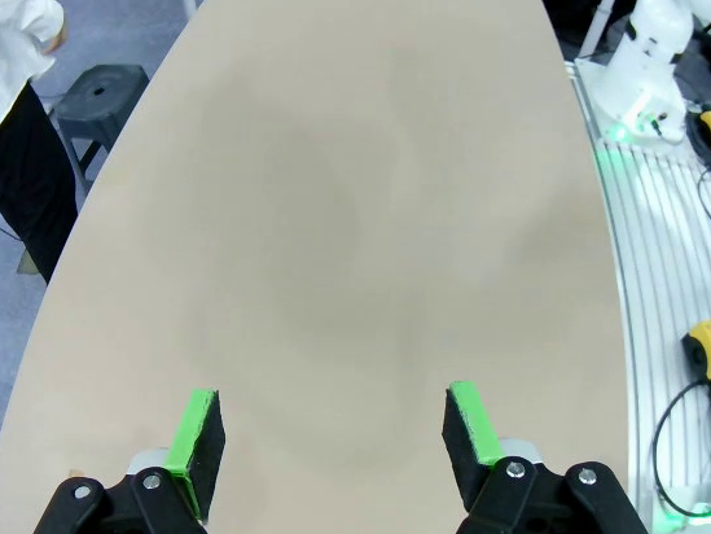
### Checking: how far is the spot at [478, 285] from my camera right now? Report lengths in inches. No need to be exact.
18 in, roughly.

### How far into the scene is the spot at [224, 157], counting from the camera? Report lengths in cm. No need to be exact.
I'd say 51 cm.

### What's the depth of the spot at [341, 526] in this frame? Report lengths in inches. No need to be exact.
About 13 in.

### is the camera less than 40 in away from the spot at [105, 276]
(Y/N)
Y

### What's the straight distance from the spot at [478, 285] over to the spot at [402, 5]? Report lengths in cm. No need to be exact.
Best guess: 51 cm.

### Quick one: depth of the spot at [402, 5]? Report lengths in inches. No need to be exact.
27 in or so.

